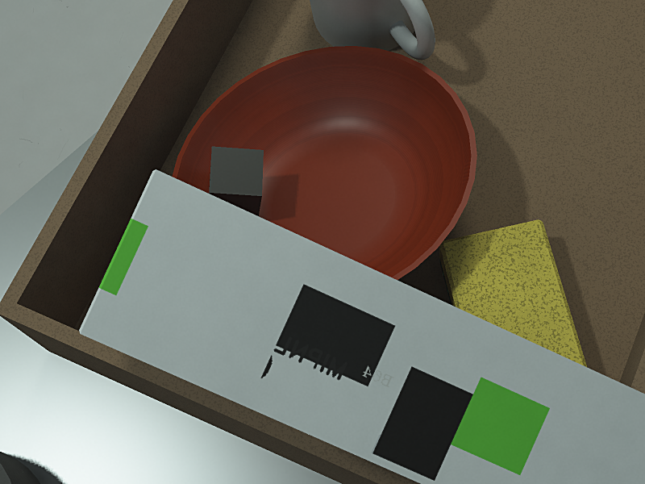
How far away from the viewer does pixel 584,417 sit, in cm? Leave out the unit. 33
When you look at this picture and think about how far things are from the camera, which would you say is nearer, the bowl at 347,152 or the box at 354,352? box
What's the distance to the block at 237,177 from the camera position, in cm? Leave out the unit. 54
Estimate how far from the lens pixel 581,17 is. In cm, please. Leave out the unit. 60
From the camera, how far is pixel 548,215, in cm? Leave out the unit. 56
Depth difference? pixel 346,75 vs. pixel 106,335. In cm, please. Leave out the unit. 27
Please report the distance between the lens and pixel 625,214. In cm, please. Leave out the unit. 56
